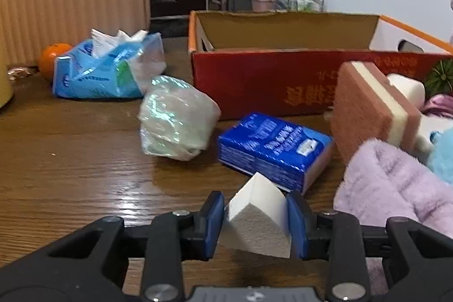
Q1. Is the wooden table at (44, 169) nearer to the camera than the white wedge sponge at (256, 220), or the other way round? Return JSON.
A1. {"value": "white wedge sponge"}

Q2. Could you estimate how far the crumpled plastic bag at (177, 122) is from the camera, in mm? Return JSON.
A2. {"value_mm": 237}

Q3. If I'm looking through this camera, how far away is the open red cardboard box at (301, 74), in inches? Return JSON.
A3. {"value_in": 12.1}

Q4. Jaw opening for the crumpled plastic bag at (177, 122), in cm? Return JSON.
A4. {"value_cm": 6.2}

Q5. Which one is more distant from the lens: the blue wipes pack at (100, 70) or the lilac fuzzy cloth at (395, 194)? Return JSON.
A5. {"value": "blue wipes pack"}

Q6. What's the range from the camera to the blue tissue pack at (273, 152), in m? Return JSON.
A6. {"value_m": 0.229}

